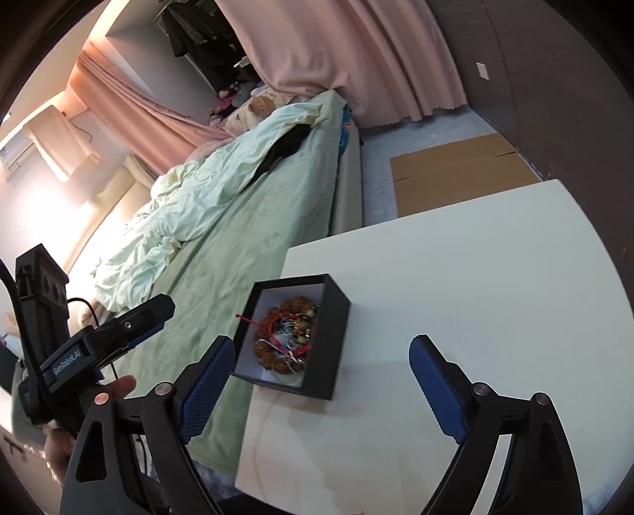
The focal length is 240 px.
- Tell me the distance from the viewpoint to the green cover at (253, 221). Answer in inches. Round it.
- 22 in
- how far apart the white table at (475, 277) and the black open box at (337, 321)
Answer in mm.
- 151 mm
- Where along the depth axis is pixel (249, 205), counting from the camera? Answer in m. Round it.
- 0.62 m
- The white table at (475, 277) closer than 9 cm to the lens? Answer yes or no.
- no
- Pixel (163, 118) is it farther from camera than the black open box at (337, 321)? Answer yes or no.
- yes
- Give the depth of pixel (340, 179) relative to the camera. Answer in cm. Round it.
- 81 cm
